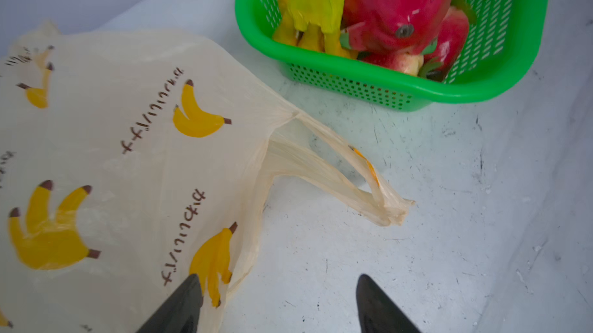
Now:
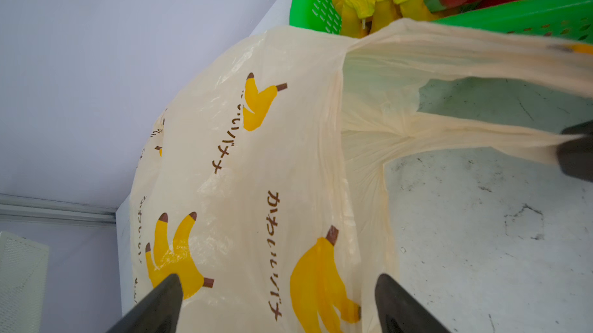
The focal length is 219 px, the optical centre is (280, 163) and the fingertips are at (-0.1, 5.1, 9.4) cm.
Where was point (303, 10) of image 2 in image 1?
out of view
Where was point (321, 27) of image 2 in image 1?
[263, 15]
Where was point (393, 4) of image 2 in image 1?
[320, 31]
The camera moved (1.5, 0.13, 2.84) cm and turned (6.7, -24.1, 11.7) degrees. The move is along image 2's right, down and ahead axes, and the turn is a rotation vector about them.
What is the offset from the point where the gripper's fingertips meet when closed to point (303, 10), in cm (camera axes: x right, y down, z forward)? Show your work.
In image 1: out of view, so can't triangulate
Depth ~ 21.1 cm
Right of the camera ~ 2.2 cm
Down from the camera ~ -13.8 cm
Offset = (right, down, depth) - fingertips = (2.2, -13.8, 21.1) - (-0.1, 5.1, 9.4) = (2.3, -18.9, 11.7) cm
Would the fingertips close on that exact spot? no
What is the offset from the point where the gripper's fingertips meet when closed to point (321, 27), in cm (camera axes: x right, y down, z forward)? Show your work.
In image 1: (263, 15)
Lens distortion: small, but non-square pixels can throw off triangulation
Depth ~ 22.4 cm
Right of the camera ~ 4.2 cm
Down from the camera ~ -13.1 cm
Offset = (right, down, depth) - fingertips = (4.2, -13.1, 22.4) - (-0.1, 5.1, 9.4) = (4.3, -18.2, 13.0) cm
Would the fingertips close on that exact spot? no
